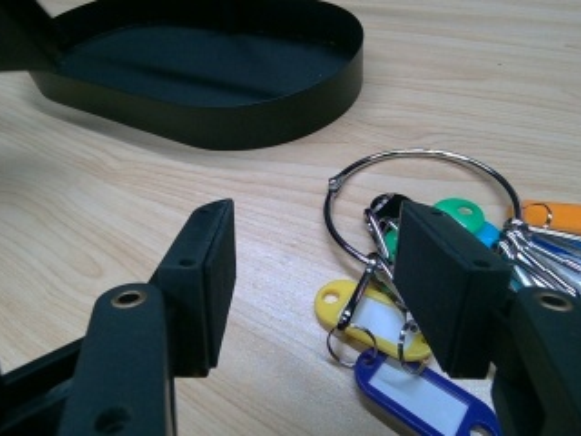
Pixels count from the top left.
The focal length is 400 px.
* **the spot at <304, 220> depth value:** 19.0 cm
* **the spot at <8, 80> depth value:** 34.3 cm
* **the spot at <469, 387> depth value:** 13.1 cm
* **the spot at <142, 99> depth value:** 23.3 cm
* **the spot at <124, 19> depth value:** 38.9 cm
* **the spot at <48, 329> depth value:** 16.4 cm
